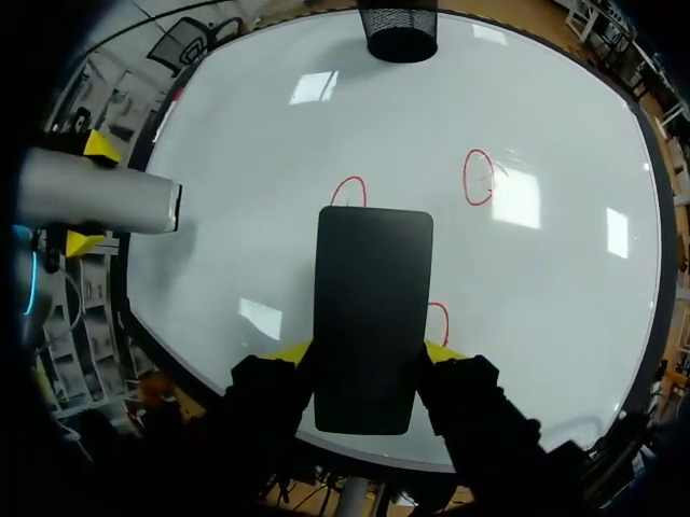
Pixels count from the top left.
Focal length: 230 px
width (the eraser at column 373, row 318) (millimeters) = 46
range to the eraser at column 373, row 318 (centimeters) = 9
